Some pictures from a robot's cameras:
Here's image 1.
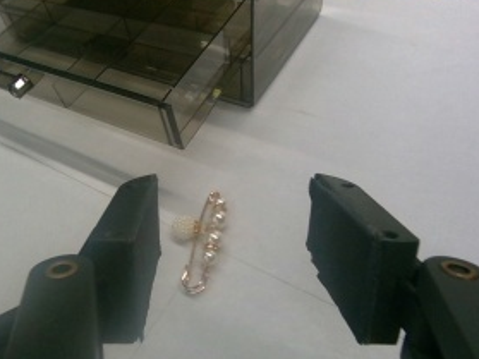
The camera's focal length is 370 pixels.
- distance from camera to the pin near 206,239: 18.1 centimetres
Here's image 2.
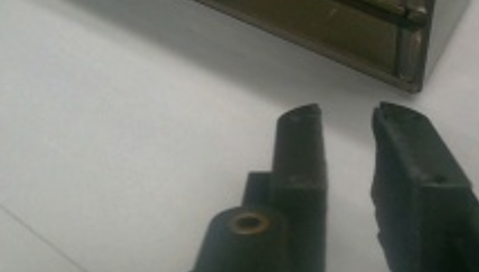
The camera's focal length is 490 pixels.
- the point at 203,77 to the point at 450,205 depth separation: 10.0 centimetres
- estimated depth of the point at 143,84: 17.7 centimetres
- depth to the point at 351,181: 14.4 centimetres
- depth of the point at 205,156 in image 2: 15.9 centimetres
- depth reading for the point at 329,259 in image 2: 13.7 centimetres
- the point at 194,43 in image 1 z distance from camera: 22.7 centimetres
